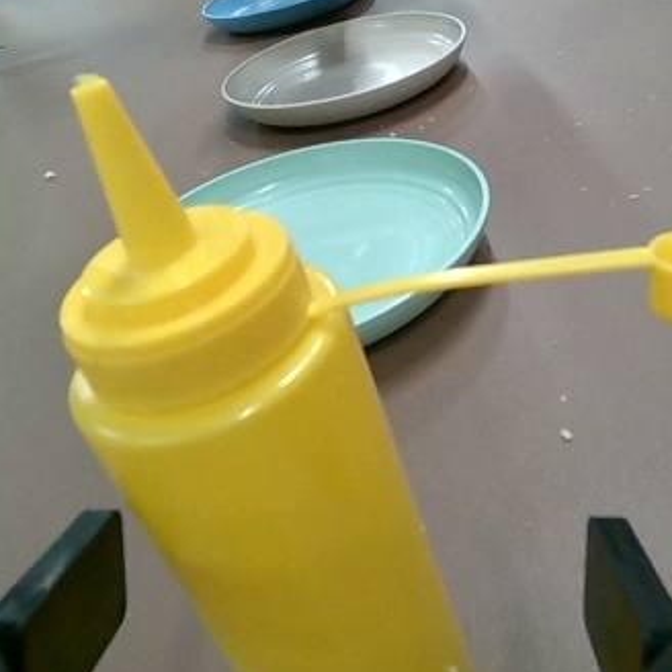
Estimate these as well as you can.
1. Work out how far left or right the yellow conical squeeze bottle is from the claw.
0.6 inches to the left
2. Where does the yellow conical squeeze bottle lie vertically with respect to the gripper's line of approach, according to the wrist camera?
1.6 inches up
